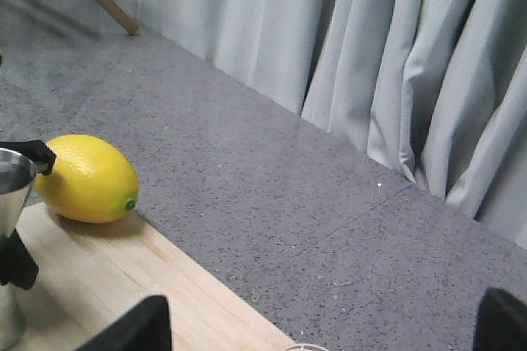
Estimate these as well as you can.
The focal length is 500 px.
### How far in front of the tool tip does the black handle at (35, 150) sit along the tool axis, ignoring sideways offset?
21.5 cm

